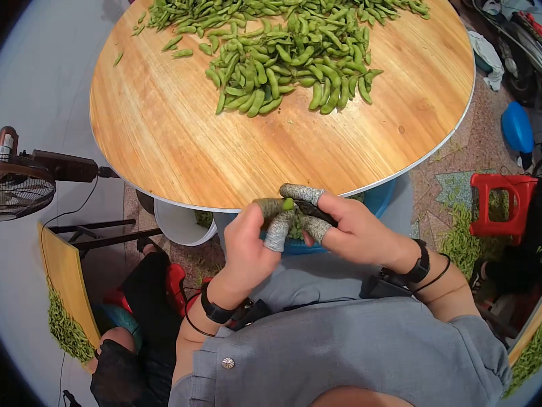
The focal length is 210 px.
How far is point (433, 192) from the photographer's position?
927mm

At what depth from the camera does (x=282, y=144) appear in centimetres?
29.3

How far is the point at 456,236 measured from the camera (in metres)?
0.866

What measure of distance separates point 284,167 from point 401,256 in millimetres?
198

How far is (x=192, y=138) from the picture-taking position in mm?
316

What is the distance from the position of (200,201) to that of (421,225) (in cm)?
114.6

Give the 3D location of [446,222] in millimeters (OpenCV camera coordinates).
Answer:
(1026, 124, 900)

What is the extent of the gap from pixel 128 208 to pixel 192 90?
1.346 m

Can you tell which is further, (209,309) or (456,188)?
(456,188)

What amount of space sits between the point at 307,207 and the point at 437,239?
3.856 ft

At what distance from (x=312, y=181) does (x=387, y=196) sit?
0.222 meters

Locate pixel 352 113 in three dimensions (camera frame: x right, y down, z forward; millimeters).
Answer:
(121, -135, 274)

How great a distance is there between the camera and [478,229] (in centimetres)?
81.1

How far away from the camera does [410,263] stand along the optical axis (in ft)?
0.664

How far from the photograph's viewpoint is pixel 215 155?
310 mm

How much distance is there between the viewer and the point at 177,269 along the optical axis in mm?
1155

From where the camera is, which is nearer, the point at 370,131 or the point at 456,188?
the point at 370,131

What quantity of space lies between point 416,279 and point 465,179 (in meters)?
1.233

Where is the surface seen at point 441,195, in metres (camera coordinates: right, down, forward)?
(0.999, -0.033, 0.915)

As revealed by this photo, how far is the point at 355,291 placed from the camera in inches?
10.88
